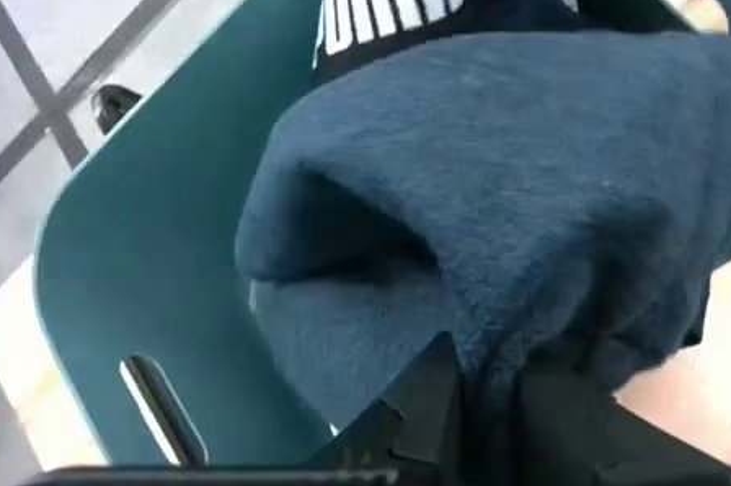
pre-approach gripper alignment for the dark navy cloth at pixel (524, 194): right: 0.01m, up: 0.03m
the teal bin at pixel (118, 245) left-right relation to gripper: left
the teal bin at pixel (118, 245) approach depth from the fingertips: 0.13m
